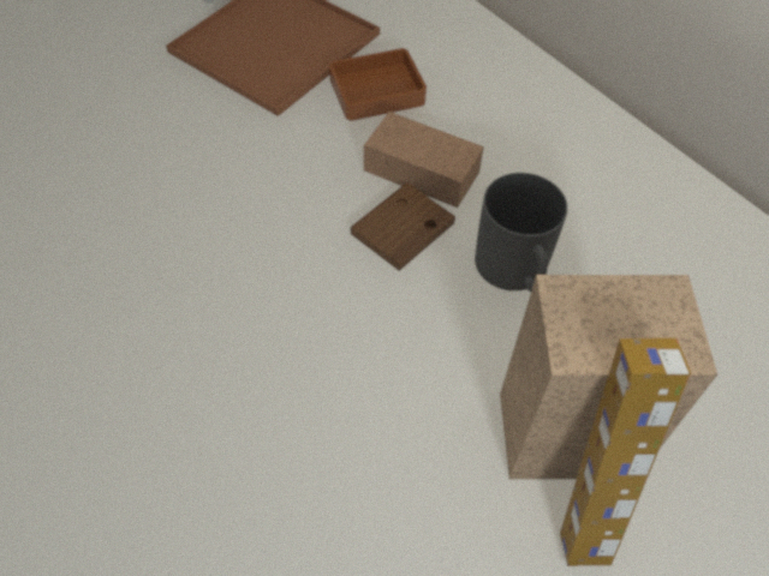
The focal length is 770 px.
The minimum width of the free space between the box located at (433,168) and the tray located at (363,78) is 1.7 in.
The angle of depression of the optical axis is 55°.
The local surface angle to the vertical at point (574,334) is 90°.
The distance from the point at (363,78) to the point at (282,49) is 5.2 in.
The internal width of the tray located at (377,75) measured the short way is 3.3 in.
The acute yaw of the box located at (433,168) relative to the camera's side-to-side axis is 28°.
